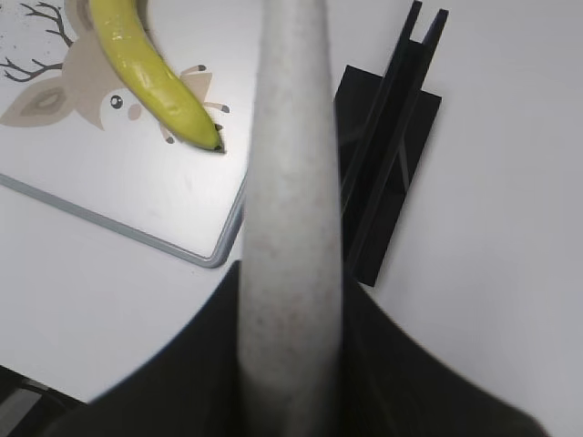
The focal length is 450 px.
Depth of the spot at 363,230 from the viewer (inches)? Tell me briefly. Around 9.0 inches.
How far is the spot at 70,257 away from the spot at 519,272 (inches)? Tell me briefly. Estimated: 13.4 inches.
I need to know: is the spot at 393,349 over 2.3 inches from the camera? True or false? true
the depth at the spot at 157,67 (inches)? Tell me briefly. About 12.8 inches from the camera.
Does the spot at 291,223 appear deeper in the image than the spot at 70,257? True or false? false
